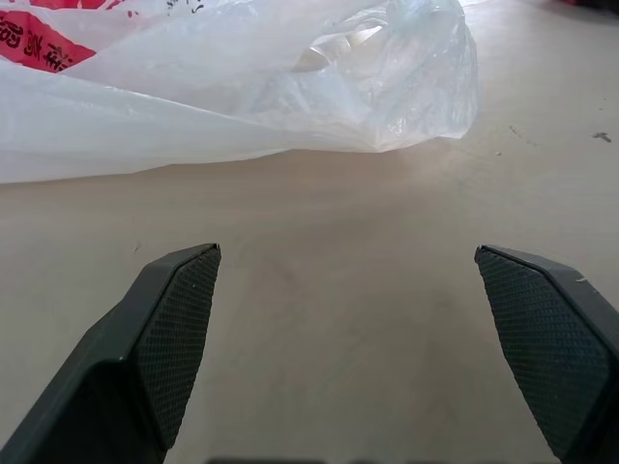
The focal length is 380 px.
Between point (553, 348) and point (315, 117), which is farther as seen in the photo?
point (315, 117)

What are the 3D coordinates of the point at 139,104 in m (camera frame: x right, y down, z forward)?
(-0.060, -0.046, 0.134)

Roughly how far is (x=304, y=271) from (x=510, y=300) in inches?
2.33

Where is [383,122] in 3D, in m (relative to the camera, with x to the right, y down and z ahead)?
(0.028, -0.043, 0.144)

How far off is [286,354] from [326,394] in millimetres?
15

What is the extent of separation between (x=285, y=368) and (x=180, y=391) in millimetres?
33

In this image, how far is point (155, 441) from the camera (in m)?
0.066

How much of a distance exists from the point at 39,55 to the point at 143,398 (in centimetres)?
20.4

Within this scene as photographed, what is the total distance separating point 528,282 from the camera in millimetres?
79

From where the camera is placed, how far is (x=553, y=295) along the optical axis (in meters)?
0.071

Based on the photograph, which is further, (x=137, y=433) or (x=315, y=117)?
(x=315, y=117)

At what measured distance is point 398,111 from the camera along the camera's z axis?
144 millimetres

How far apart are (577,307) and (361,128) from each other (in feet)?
0.315

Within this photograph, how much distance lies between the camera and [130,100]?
13.3cm

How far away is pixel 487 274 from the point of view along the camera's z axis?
0.311 ft

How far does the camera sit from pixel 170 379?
0.069m

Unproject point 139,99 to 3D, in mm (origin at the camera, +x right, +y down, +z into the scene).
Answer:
(-59, -48, 133)

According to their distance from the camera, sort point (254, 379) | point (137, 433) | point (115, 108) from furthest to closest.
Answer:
point (115, 108) > point (254, 379) > point (137, 433)

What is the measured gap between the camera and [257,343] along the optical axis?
0.105 metres

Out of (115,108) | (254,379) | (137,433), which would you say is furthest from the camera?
(115,108)

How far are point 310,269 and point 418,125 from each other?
7.4 centimetres

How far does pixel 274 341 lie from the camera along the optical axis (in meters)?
0.106

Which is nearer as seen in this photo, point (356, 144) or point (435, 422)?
point (435, 422)
